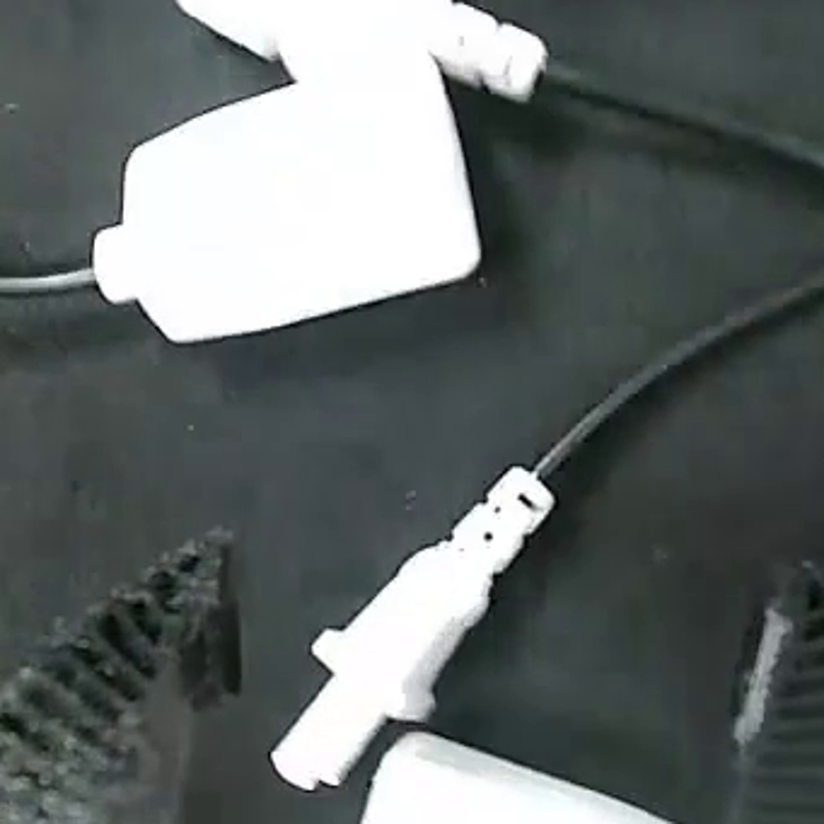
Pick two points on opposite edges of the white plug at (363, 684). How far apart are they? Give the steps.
Real size: about 4.5 cm
Edge pixels: (274, 763), (521, 546)
Apparent size = sqrt((521 - 274)^2 + (763 - 546)^2) = 329 px
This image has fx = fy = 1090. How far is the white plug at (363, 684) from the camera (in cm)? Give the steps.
Depth = focal length * real size / apparent size = 1090 * 4.5 / 329 = 14.9 cm
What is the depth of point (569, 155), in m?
0.16
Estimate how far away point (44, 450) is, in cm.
18.5
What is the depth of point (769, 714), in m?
0.10
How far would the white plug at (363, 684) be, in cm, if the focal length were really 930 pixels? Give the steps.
Depth = focal length * real size / apparent size = 930 * 4.5 / 329 = 12.7 cm
